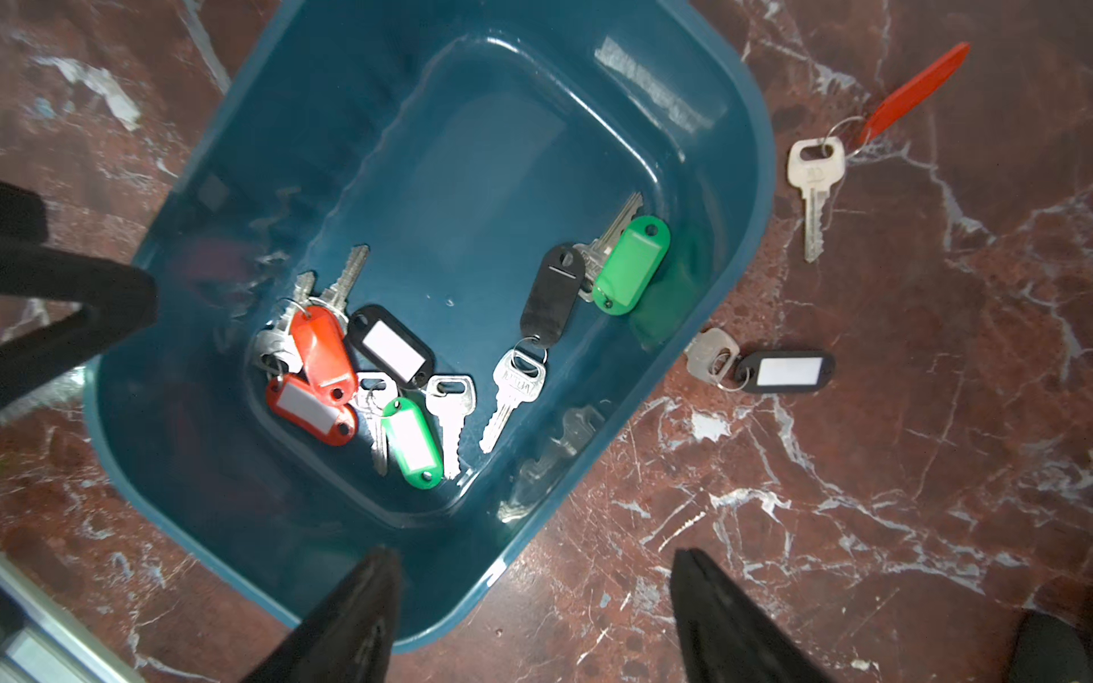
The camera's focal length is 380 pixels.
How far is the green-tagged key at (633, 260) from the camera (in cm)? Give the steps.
Real span ≈ 4.9 cm
Edge pixels: (605, 311), (657, 218)
Apparent span = √((657 - 605)² + (311 - 218)²) = 107 px
Depth = focal length · real span / apparent span = 380 · 4.9 / 107 = 17.4 cm
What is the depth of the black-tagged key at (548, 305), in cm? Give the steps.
Real span ≈ 4.7 cm
Edge pixels: (535, 341), (572, 245)
Apparent span = √((572 - 535)² + (341 - 245)²) = 103 px
Depth = focal length · real span / apparent span = 380 · 4.7 / 103 = 17.3 cm
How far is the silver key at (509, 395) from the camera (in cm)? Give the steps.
Real span ≈ 5.3 cm
Edge pixels: (482, 450), (529, 356)
Apparent span = √((529 - 482)² + (450 - 356)²) = 105 px
Depth = focal length · real span / apparent span = 380 · 5.3 / 105 = 19.2 cm
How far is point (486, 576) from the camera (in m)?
0.141
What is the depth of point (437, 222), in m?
0.188
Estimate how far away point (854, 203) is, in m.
0.185
